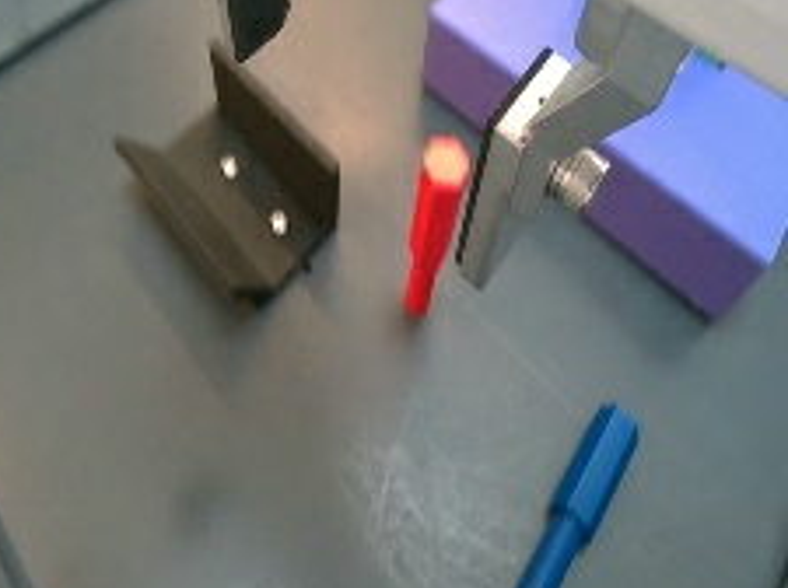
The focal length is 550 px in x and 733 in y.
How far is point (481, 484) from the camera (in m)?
0.292
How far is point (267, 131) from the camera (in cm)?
36.0
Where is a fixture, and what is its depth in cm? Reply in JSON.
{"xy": [236, 187], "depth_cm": 37.0}
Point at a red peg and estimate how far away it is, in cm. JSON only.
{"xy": [436, 222], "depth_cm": 27.0}
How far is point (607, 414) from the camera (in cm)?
29.2
